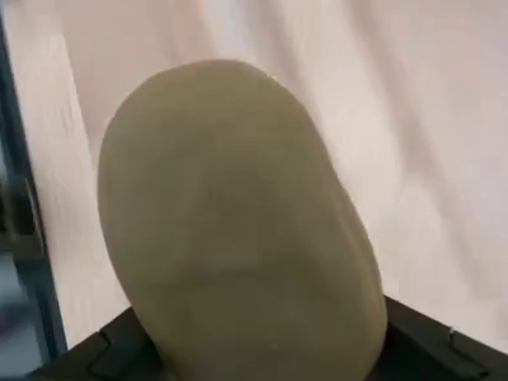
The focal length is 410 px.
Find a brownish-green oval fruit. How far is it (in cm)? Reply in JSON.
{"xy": [239, 247], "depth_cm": 6.9}
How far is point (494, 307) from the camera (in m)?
0.201
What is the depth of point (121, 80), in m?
0.264
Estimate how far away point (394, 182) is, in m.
0.219
